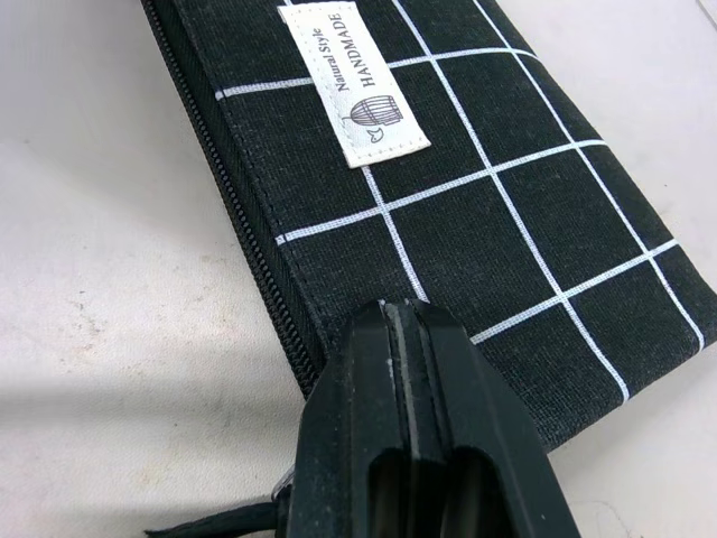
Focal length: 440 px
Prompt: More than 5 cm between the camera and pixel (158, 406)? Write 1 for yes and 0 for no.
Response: 1

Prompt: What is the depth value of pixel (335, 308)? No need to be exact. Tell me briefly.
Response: Measured from the camera, pixel (335, 308) is 9 cm away.

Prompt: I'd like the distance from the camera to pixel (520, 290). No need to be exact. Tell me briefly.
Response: The camera is separated from pixel (520, 290) by 11 cm.

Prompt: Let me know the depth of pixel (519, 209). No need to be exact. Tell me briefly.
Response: Relative to the camera, pixel (519, 209) sits at a depth of 12 cm.

